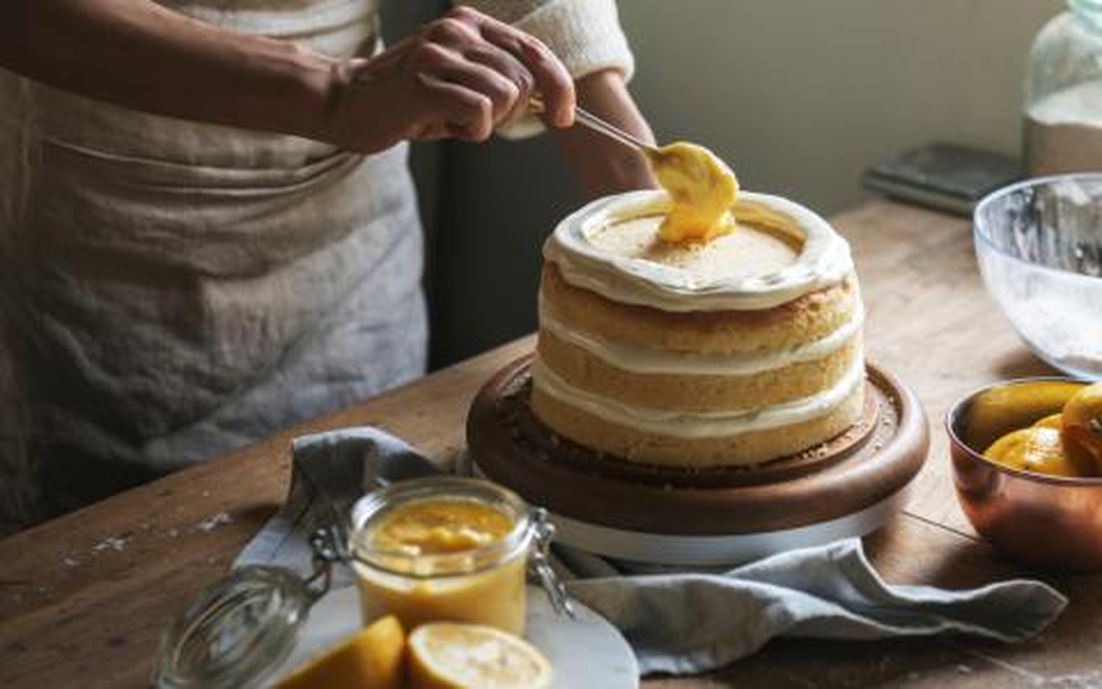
the depth at the glass jar near (444,554) in feet? Answer in JSON.
Answer: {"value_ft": 4.6}
Give an estimate of the distance between the layered cake near (699,334) and the metal spoon near (602,129). Report lengths in feet. Answer in JSON.
Answer: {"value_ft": 0.7}
How far is the cake frosting swirl near (685,283) to the gray linen napkin near (676,600) in feet? Answer in JSON.
Answer: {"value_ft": 0.6}
Is the metal spoon less than 10ft out from the lens? Answer in JSON.
Answer: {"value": true}
For this image, determine the depth of the cake frosting swirl near (685,283). Report lengths in feet. Answer in JSON.
Answer: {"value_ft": 4.9}
At what distance from the camera does the wooden cake stand appear in feet? Answer in JSON.
Answer: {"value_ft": 5.0}
What is the distance between the camera and the layered cake in feet? Answer in JSON.
Answer: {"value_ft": 4.9}
